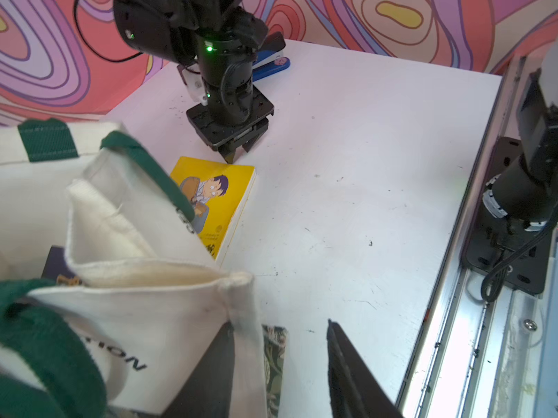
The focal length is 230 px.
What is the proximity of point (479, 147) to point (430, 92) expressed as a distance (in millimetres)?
126

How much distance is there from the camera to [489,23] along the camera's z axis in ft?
1.311

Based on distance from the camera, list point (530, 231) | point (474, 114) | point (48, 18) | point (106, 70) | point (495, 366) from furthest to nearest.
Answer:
point (106, 70) → point (48, 18) → point (474, 114) → point (530, 231) → point (495, 366)

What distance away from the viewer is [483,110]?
36.6 cm

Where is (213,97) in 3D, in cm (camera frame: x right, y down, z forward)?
(-7.5, -12.1, 26.9)

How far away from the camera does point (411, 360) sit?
0.234 m

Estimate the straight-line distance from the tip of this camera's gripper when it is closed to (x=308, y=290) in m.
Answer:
0.190

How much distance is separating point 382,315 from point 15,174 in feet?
1.112

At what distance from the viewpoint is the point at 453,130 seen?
35.7 cm

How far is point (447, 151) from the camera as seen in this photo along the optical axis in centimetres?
34.1

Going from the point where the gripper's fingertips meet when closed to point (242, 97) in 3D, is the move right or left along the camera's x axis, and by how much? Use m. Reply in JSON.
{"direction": "left", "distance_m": 0.041}

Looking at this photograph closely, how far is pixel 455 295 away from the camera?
254 millimetres

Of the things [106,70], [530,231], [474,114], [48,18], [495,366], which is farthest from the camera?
[106,70]

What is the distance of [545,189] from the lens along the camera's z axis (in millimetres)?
218

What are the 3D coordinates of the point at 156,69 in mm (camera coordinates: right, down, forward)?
(-331, -355, 626)

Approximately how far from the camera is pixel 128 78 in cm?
58.3

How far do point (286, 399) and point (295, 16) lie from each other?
28.29 inches

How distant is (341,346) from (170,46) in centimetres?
27.9

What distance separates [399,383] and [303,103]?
0.412 meters

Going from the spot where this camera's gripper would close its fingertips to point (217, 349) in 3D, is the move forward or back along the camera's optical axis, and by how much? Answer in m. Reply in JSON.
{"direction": "back", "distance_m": 0.018}

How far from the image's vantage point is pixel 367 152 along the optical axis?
36.3cm

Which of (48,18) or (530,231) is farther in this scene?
(48,18)

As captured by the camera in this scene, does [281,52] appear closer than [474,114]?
No

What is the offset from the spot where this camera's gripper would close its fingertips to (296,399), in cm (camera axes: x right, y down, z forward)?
(1.7, 12.5, 13.5)

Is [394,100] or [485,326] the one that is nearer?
[485,326]

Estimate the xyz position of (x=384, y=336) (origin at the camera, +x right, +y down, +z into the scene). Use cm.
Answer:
(11.0, 12.4, 24.6)

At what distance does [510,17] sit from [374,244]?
0.439 meters
